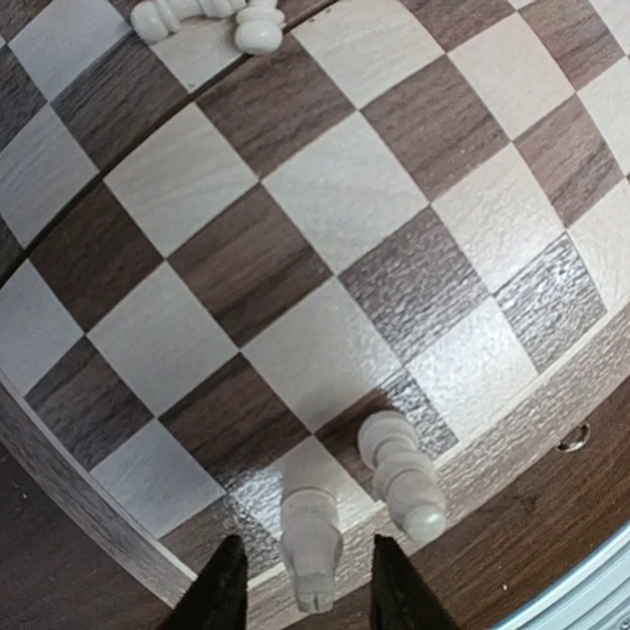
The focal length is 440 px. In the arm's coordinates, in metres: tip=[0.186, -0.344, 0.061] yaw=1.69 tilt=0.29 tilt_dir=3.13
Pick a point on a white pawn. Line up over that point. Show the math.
White pawn: at (260, 20)
Going straight down, the gripper lands at: (310, 557)
Error right in the picture ≈ -0.011 m
Error up in the picture ≈ 0.125 m
Picture right, in the arm's axes = (cos(yaw), sin(yaw)) = (cos(1.69), sin(1.69)) = (-0.119, 0.993)
Picture up, in the arm's axes = (-sin(yaw), cos(yaw)) = (-0.993, -0.119)
Move = error right × picture right + error up × picture up = -0.011 × (-0.119, 0.993) + 0.125 × (-0.993, -0.119) = (-0.123, -0.026) m
Goal = tip + move = (0.186, -0.344) + (-0.123, -0.026) = (0.063, -0.370) m
Distance to move = √((-0.123)² + (-0.026)²) = 0.126 m
Lined up to begin with (within 0.02 m)? 0.126 ≥ 0.02, so no
